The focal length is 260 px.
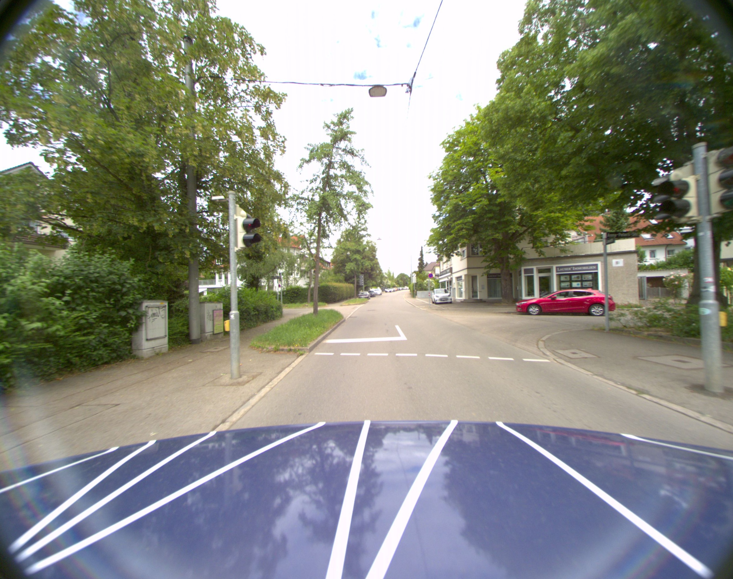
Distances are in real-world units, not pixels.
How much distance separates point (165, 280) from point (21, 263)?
2.91 m

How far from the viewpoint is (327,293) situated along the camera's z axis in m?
34.5

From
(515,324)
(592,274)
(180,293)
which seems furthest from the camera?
(592,274)

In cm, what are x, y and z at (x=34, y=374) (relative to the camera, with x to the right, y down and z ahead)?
(-598, 147, 461)

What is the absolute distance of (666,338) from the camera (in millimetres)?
6848

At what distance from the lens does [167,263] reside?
732 cm

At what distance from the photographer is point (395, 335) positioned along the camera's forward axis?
33.7 feet

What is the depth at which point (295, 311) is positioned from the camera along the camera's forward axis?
79.6ft

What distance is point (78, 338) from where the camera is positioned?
215 inches

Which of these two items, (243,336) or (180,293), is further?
(180,293)

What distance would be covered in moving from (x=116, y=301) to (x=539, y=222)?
20.2m

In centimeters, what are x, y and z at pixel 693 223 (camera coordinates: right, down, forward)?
(440, -93, 348)

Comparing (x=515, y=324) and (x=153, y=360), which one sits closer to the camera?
(x=153, y=360)

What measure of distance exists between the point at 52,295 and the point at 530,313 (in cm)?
1815

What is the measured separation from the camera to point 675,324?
6239 millimetres

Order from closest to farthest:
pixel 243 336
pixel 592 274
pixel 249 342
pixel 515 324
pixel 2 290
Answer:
pixel 2 290
pixel 249 342
pixel 243 336
pixel 515 324
pixel 592 274

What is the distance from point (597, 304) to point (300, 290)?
29.4 metres

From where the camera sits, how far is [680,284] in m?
17.2

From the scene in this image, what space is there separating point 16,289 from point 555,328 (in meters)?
15.5

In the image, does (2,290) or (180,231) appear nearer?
(2,290)

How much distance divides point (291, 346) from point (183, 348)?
13.3 feet

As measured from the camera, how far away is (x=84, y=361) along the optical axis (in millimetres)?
5374

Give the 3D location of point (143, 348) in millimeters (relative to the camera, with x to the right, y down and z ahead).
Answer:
(-5711, 1428, 6554)
